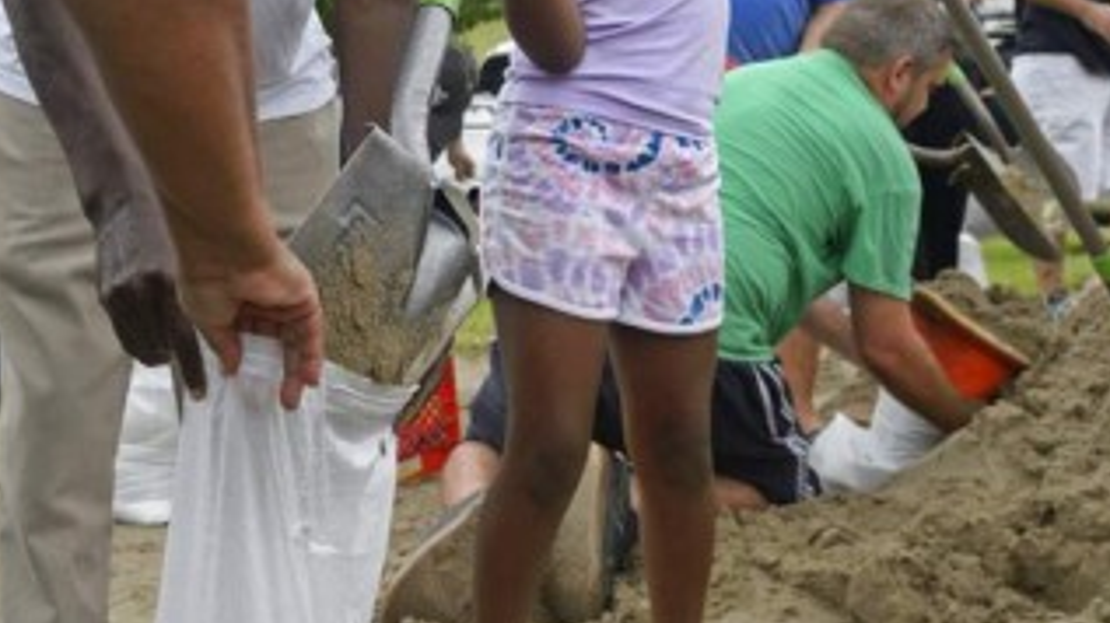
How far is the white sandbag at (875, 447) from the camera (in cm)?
444.5
